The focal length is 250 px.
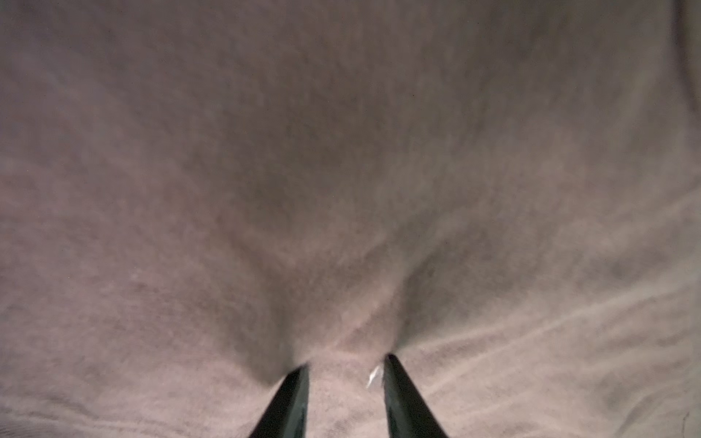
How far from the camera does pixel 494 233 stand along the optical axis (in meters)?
0.069

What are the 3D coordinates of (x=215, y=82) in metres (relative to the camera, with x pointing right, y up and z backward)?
(-0.023, 0.023, -0.043)

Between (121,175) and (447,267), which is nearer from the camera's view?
(121,175)

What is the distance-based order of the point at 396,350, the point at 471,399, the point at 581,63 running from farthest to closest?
1. the point at 471,399
2. the point at 396,350
3. the point at 581,63

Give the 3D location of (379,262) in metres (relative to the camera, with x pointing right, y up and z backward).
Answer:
(0.010, -0.010, -0.070)

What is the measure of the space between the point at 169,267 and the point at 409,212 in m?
0.063

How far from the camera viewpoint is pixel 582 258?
0.078m

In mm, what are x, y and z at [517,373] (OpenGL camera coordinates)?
(83, -66, -118)

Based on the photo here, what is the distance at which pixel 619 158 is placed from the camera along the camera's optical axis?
0.060 m

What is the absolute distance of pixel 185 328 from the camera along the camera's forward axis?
0.253 ft

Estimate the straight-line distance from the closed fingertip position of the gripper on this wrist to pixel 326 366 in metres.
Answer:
0.007

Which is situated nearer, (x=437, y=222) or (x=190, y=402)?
(x=437, y=222)

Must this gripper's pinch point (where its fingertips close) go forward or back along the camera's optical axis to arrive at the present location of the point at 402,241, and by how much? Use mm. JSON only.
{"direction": "back", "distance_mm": 27}

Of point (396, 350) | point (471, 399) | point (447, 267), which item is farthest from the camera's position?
point (471, 399)

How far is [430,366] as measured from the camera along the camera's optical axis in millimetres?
105

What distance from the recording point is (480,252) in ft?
0.238

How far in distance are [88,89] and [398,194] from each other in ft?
0.198

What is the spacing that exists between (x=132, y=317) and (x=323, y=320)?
0.056 meters

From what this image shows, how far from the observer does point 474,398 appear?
0.419 feet

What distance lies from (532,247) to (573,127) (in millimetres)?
33

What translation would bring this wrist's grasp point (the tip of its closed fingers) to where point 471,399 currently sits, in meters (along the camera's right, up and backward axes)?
(0.067, -0.035, -0.034)

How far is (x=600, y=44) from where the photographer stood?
0.154ft

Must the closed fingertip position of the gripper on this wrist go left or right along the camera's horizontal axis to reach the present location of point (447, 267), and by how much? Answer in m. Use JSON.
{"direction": "right", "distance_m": 0.032}

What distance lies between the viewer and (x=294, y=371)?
0.269 feet

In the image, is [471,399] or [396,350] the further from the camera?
[471,399]

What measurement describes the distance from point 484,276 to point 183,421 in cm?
13.6

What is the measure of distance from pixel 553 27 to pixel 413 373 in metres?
0.113
